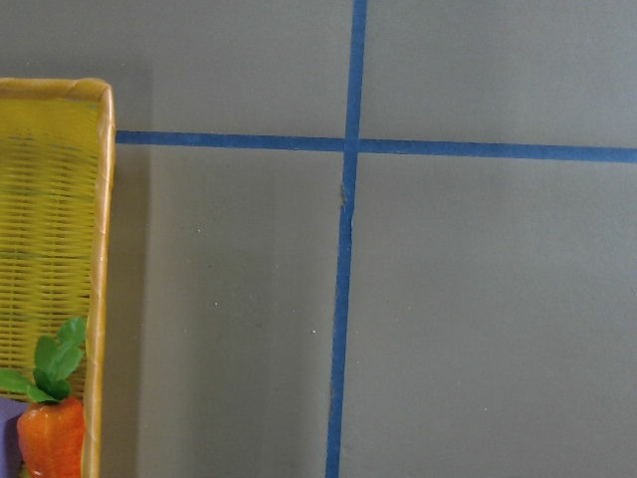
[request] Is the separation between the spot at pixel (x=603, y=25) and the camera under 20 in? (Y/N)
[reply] Y
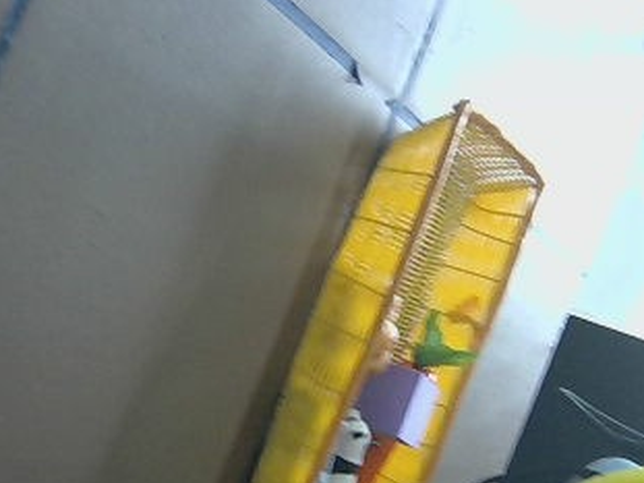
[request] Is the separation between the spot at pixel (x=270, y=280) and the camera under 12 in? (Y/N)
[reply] N
